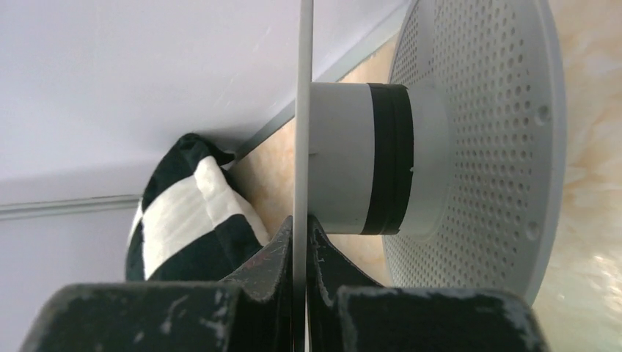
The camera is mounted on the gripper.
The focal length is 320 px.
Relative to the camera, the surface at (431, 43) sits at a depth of 0.16 m.
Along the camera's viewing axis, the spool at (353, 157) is 0.15 m out.
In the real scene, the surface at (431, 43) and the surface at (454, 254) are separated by 0.10 m, point to point.
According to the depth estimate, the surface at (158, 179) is 0.54 m from the camera.
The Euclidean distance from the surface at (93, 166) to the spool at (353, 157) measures 0.63 m.
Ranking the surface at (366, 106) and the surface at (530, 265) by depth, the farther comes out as the surface at (366, 106).
